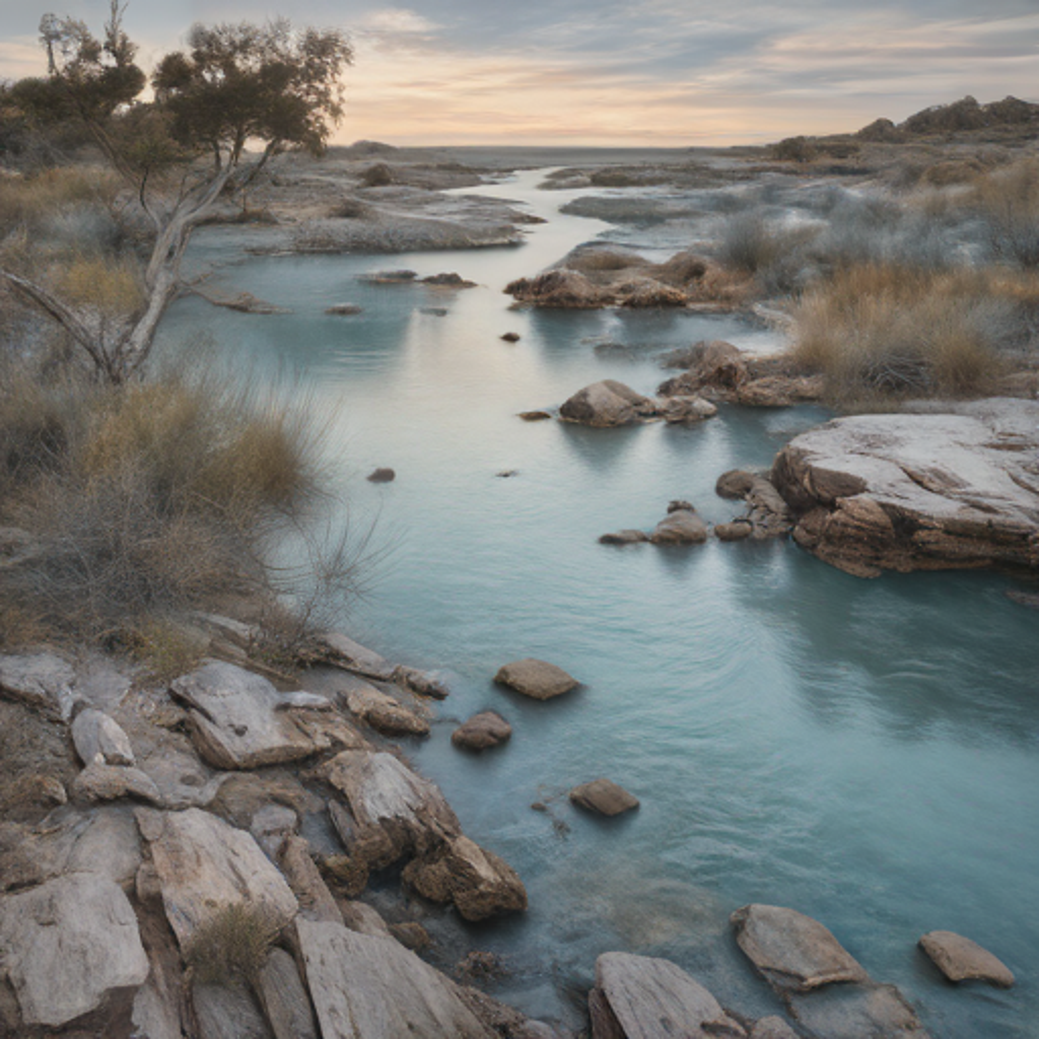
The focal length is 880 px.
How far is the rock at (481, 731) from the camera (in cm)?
514.1
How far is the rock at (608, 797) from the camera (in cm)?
466.8
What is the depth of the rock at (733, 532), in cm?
819.5
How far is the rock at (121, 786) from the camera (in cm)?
352.5
